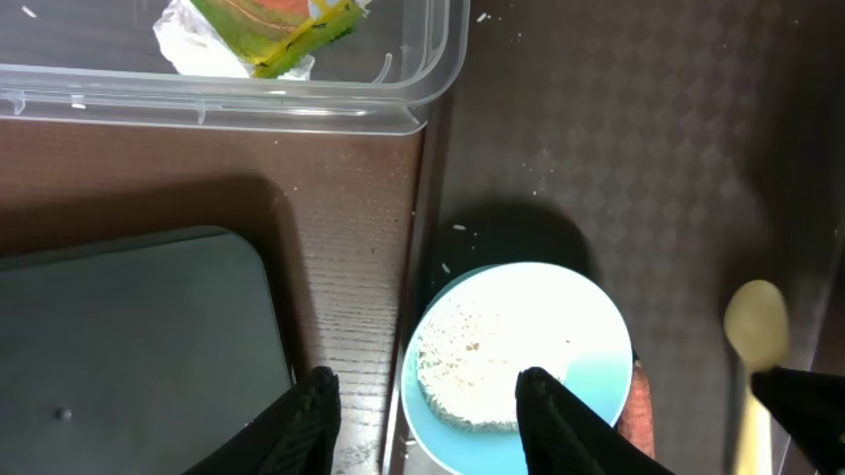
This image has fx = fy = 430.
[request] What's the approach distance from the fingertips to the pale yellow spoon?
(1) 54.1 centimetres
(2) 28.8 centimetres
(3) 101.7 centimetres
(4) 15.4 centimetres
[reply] 4
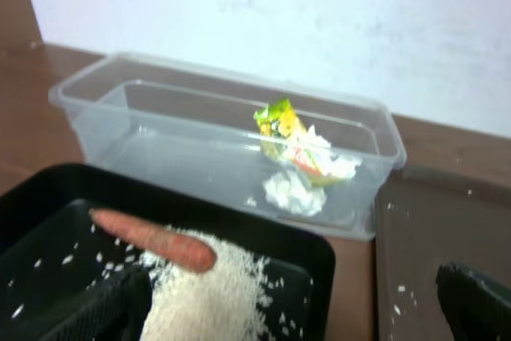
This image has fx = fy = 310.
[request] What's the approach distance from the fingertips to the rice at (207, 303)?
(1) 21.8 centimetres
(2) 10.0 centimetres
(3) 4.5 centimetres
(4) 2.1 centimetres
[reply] 2
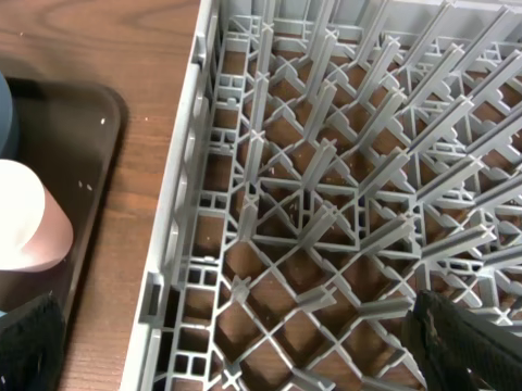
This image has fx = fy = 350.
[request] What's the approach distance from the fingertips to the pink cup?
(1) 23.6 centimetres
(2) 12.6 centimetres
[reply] 2
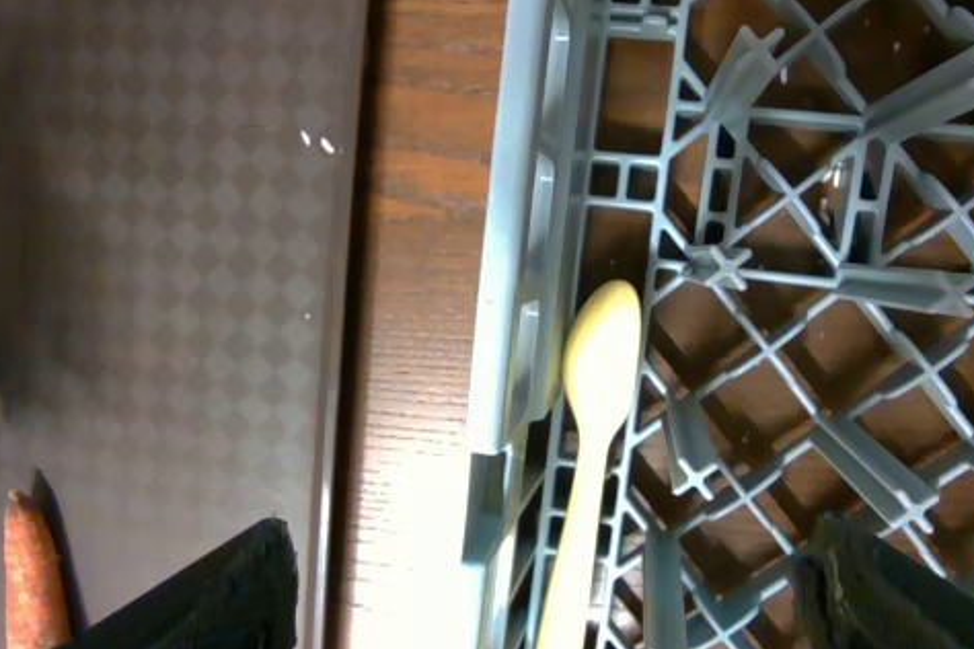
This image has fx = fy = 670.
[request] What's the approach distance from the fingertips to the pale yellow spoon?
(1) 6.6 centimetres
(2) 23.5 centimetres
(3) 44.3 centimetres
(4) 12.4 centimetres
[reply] 4
